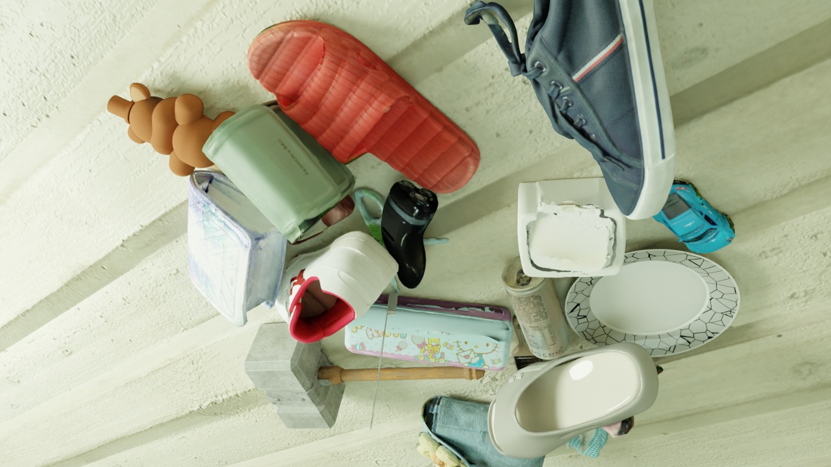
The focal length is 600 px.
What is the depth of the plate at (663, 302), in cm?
69.8
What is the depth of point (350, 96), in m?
0.533
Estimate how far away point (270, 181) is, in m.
0.540
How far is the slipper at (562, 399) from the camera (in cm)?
73.6
